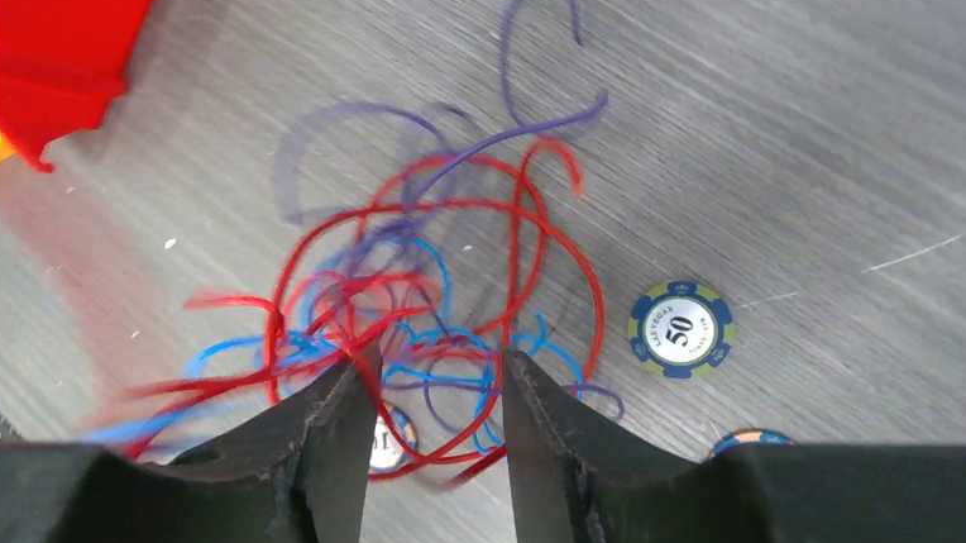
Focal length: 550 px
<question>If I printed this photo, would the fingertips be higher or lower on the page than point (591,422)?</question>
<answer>higher</answer>
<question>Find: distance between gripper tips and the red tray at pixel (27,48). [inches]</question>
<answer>approx. 9.7in</answer>
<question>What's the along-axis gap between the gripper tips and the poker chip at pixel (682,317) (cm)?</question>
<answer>approx. 5.1cm</answer>
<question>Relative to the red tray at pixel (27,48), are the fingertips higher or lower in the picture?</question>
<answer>lower</answer>
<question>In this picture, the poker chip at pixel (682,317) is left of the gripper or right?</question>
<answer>right</answer>
